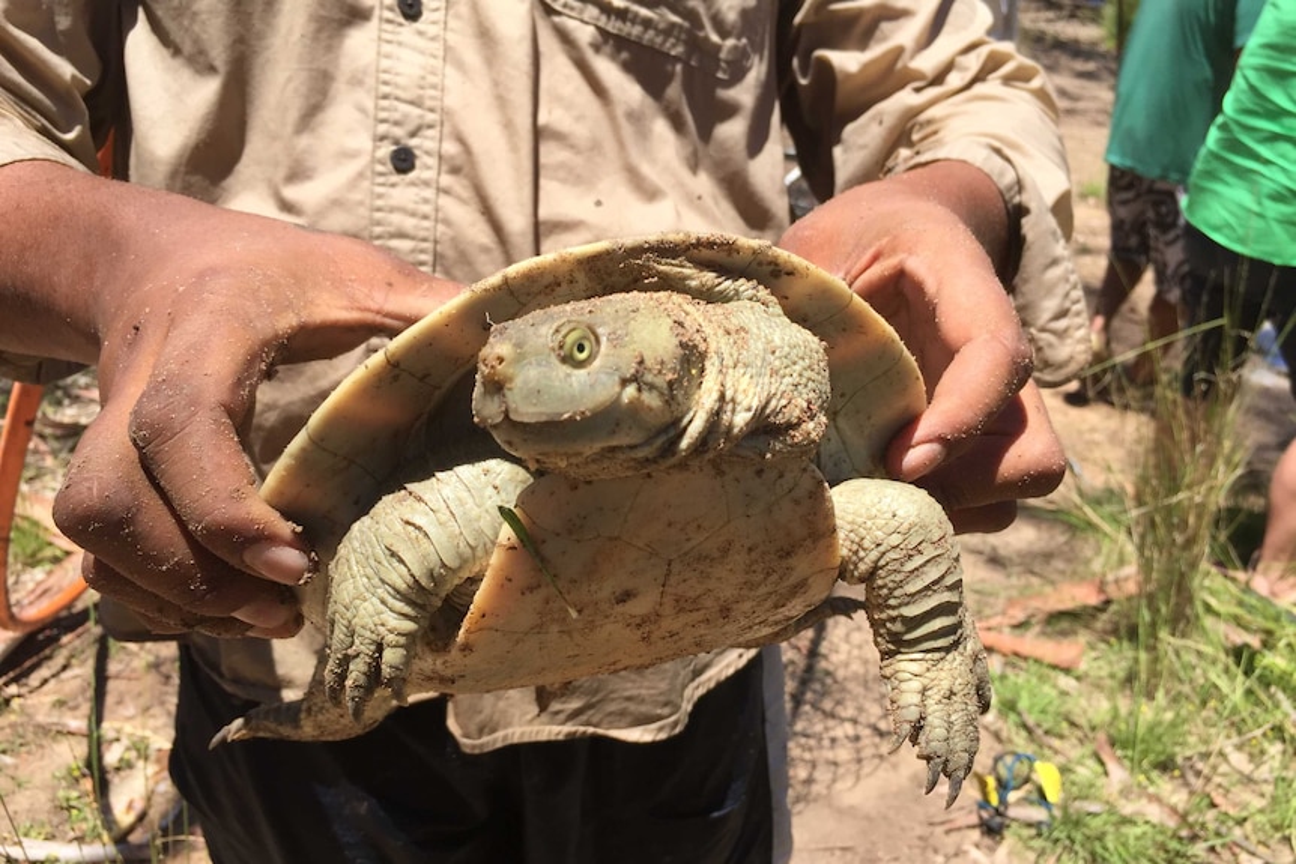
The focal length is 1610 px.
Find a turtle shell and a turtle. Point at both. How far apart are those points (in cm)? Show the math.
Turtle shell: pixel (451, 355), depth ≈ 47.0 cm
Turtle: pixel (623, 492), depth ≈ 47.4 cm
Difference across the image ≈ 6.4 cm
Depth difference = 47.4 - 47.0 = 0.4 cm
Straight-line distance = √(difference across the image² + depth difference²) = √(6.4² + 0.4²) = 6.4 cm
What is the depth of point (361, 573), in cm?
48.8
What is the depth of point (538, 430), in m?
0.441
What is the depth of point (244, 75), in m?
0.525
